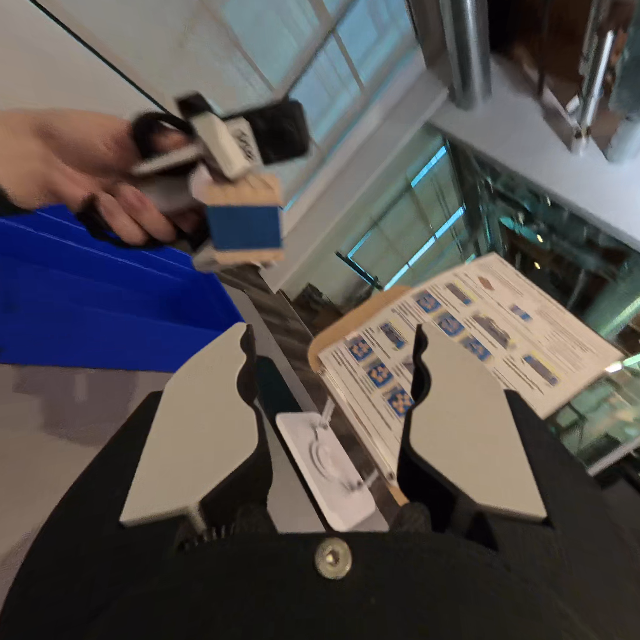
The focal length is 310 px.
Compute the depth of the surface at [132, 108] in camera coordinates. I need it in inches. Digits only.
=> 93.8
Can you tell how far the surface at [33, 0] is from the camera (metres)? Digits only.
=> 1.908
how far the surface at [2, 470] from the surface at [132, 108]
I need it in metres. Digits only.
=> 2.836
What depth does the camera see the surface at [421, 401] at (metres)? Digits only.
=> 0.085
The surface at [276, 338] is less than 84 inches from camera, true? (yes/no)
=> No.
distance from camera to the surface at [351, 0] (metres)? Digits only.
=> 2.679
